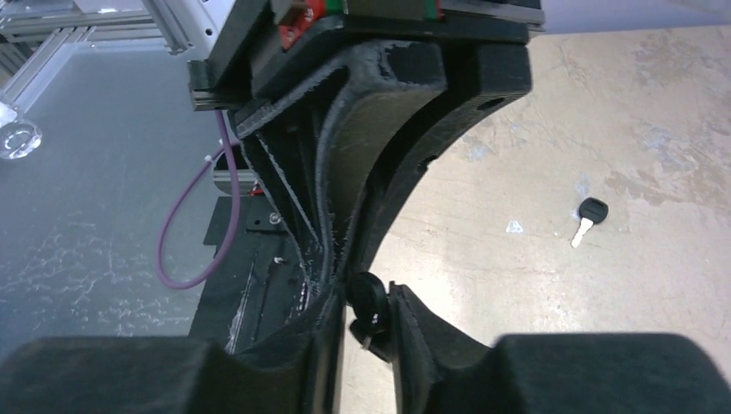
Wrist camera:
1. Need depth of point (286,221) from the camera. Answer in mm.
It's 157 millimeters away.
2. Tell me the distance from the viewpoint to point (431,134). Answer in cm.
The camera is 10.7 centimeters from point (431,134).
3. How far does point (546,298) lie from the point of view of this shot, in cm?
I'd say 35.5 centimeters.
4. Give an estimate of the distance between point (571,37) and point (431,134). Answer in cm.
Close to 58.1 centimeters.
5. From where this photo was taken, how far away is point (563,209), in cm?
It's about 40.4 centimeters away.
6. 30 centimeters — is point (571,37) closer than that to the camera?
No
